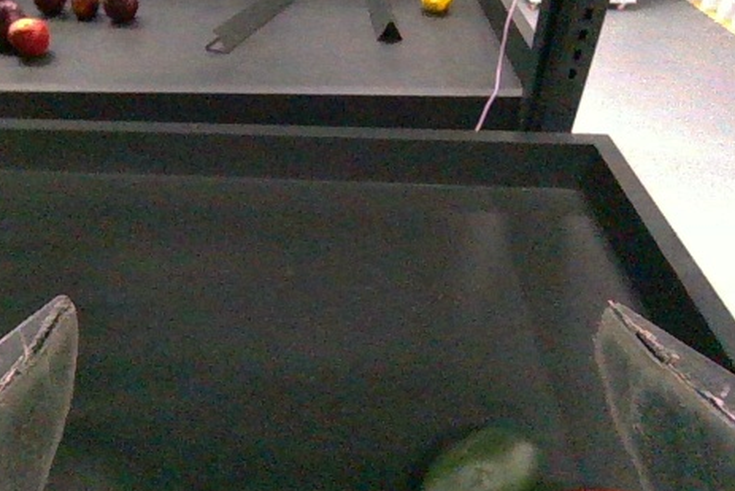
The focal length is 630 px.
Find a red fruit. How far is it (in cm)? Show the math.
Pixel: (27, 32)
Opposite edges: (8, 37), (48, 37)
Apparent span = 48 − 8 = 40 px
True span ≈ 7.4 cm
Depth = focal length × true span ÷ apparent span = 630 × 7.4 ÷ 40 = 116.5 cm
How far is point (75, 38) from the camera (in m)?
1.283
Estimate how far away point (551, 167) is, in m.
0.823
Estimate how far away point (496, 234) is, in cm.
76.4
